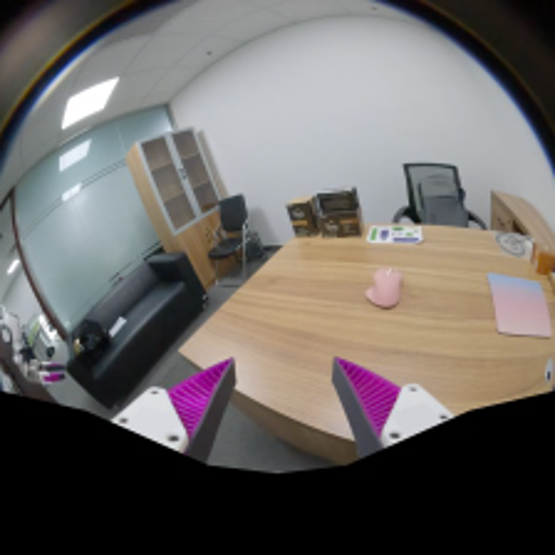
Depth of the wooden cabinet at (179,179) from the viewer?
About 2.14 m
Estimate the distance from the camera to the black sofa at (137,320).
About 1.62 m
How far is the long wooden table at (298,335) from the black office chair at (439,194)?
About 1.26 m
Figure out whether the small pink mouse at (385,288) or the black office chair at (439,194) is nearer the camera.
The small pink mouse
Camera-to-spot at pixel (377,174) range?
About 1.60 m
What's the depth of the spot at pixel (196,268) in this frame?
About 2.38 m
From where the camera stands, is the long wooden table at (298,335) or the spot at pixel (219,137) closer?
The long wooden table at (298,335)
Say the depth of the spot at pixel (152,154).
About 1.80 m
